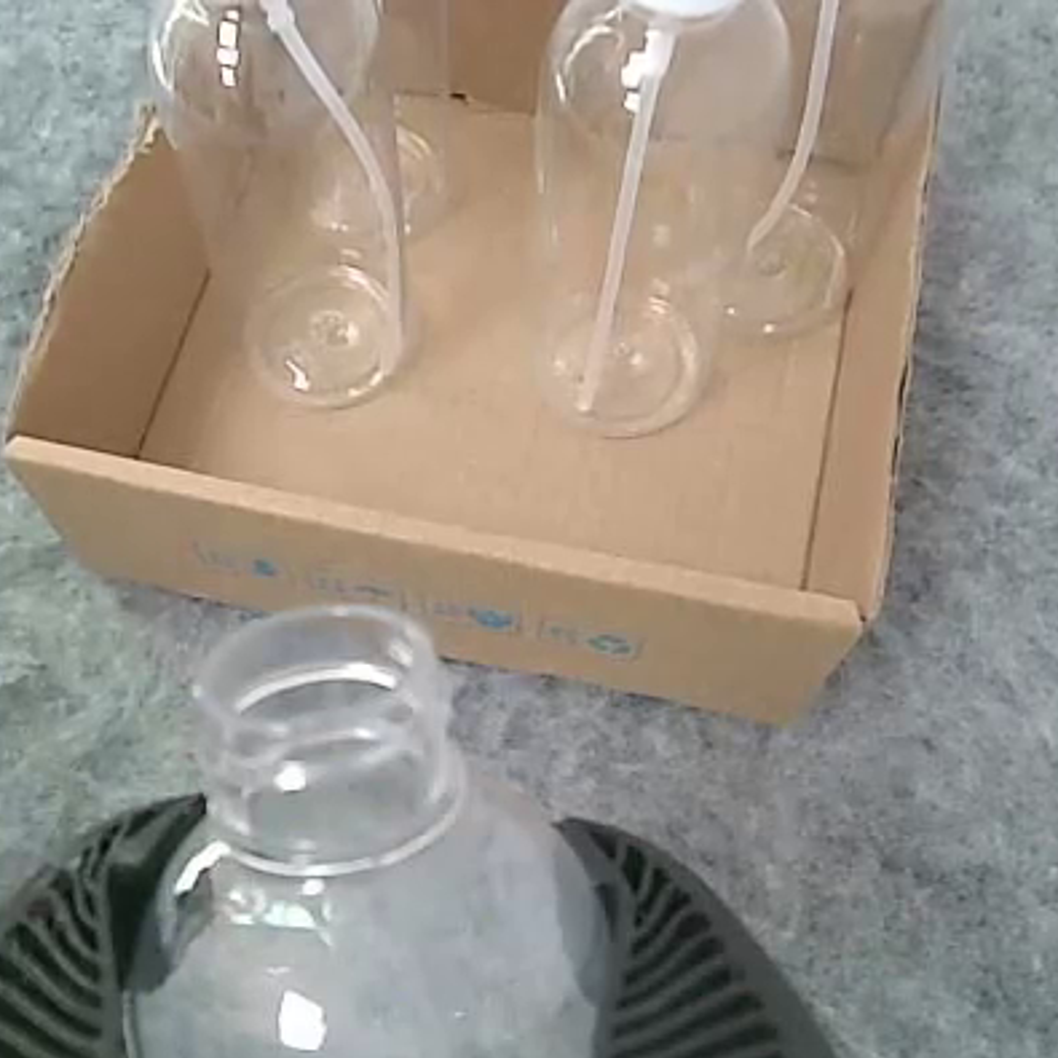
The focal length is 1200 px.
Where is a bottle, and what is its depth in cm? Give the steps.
Pixel: (370, 952)
Opposite edges: (137, 946), (603, 946)
Apparent size = 603 - 137 = 466 px
Physical size: about 4.5 cm
Depth = focal length * physical size / apparent size = 1200 * 4.5 / 466 = 11.6 cm
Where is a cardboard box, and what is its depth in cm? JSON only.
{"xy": [472, 483], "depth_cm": 27.8}
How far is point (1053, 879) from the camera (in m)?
0.23
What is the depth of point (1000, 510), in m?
0.27
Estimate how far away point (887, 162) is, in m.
0.28
